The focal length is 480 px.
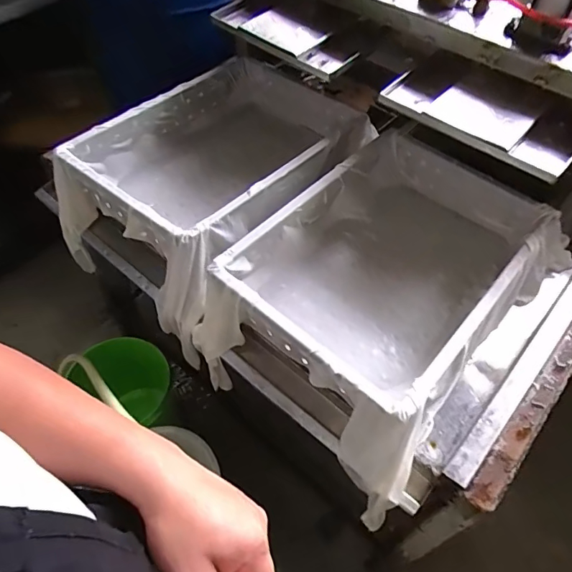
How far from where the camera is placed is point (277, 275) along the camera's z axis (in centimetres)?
84.7

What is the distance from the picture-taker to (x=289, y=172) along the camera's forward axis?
0.891 meters

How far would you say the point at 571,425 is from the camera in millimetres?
1716

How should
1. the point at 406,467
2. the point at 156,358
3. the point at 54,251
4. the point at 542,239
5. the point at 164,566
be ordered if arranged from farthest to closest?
the point at 54,251 → the point at 156,358 → the point at 542,239 → the point at 406,467 → the point at 164,566

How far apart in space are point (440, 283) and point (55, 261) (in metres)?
1.459

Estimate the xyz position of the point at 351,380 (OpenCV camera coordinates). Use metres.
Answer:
(0.085, 0.123, 0.622)

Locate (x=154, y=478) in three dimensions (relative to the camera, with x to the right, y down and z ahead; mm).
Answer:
(-102, 149, 372)

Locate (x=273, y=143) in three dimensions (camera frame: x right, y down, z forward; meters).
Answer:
(-0.031, -0.353, 1.185)

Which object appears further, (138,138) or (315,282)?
(138,138)

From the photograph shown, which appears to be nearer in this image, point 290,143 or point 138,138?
point 138,138

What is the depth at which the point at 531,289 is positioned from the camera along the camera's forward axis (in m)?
0.851

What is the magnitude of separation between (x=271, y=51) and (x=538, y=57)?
550mm

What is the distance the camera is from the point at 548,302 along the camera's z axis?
2.794 feet

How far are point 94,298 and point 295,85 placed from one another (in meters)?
1.161

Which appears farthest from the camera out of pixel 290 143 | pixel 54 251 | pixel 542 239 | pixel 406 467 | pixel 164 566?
pixel 54 251

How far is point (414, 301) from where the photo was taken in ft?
2.723

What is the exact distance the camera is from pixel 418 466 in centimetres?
67.9

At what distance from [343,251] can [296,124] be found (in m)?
0.422

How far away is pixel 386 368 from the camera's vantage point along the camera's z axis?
0.743 meters

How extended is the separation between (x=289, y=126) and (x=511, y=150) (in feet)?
1.862

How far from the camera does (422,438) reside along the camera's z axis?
0.699m

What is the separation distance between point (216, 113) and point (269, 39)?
0.657 feet

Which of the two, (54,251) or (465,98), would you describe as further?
(54,251)
